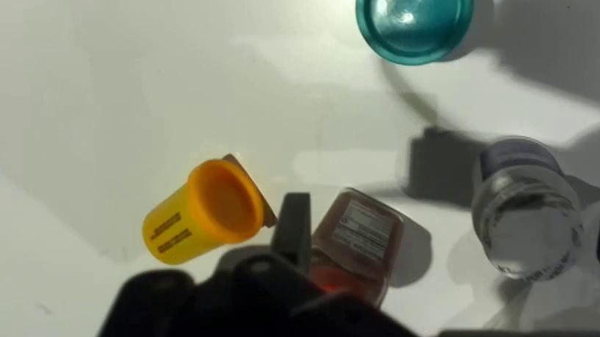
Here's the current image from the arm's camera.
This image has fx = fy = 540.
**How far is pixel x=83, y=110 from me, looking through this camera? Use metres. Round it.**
0.35 metres

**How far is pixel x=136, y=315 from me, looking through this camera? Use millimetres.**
103 millimetres

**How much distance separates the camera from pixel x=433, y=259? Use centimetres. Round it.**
31 centimetres

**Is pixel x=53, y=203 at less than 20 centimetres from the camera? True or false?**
false

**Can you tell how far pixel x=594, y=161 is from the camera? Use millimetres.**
272 millimetres

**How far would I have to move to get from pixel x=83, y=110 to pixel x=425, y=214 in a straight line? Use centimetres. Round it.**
22 centimetres

